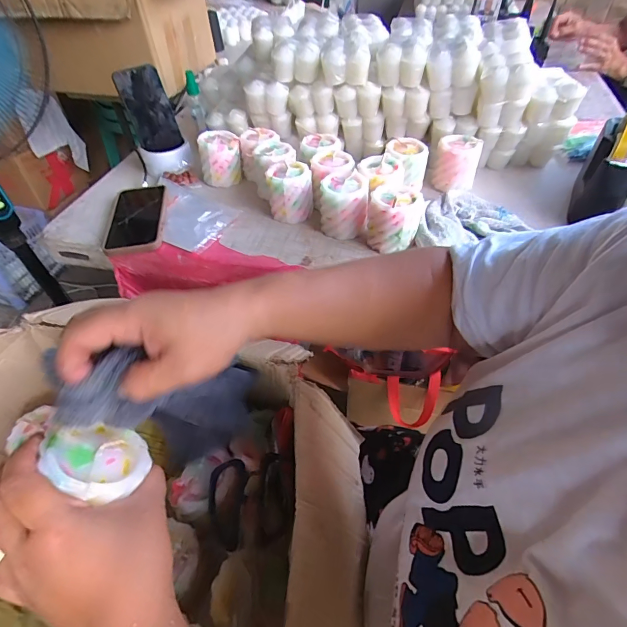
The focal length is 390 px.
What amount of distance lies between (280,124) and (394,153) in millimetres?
223

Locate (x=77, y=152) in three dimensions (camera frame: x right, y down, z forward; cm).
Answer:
(-92.1, -63.2, 152.7)

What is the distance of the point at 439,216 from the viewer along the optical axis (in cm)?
55.4

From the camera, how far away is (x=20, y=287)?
1.553 meters

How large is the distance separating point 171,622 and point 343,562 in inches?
6.76

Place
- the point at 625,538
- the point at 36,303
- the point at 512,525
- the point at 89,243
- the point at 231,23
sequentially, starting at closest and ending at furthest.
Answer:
the point at 625,538
the point at 512,525
the point at 89,243
the point at 231,23
the point at 36,303

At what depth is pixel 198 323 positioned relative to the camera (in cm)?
25.0

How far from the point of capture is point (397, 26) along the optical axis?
66.6 cm

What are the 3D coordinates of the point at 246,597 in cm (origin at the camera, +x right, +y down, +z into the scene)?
(-5.3, 22.8, 32.0)

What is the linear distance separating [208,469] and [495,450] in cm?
29.0

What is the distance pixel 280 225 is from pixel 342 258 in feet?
0.390

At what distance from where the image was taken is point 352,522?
0.376m

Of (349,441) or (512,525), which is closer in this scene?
(512,525)

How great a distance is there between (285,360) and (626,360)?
275 millimetres

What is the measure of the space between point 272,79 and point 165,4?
1.550 feet

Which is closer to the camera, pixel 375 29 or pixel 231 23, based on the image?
pixel 375 29

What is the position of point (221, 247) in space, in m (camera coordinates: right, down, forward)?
(-0.135, -0.098, 0.572)

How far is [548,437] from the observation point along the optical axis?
0.660ft

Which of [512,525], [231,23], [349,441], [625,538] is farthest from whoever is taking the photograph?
[231,23]

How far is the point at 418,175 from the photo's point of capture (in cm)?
61.7

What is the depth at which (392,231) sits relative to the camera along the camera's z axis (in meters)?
0.515

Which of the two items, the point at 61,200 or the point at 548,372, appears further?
the point at 61,200

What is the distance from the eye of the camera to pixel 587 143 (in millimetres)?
706
